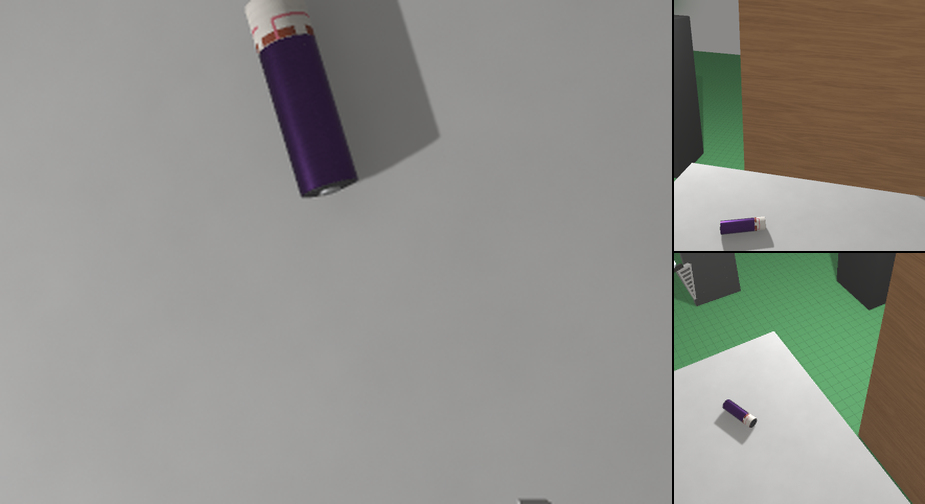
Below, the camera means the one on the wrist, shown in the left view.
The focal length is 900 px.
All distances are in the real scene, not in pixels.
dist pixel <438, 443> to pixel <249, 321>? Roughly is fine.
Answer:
8 cm
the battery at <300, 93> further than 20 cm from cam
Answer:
Yes
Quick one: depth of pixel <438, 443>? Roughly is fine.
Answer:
31 cm
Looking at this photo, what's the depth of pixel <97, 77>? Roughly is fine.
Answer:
34 cm
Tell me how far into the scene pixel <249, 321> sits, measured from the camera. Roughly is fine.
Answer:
33 cm
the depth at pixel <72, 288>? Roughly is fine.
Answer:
34 cm
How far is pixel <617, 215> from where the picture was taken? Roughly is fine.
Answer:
31 cm
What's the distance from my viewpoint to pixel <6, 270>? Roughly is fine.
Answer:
34 cm
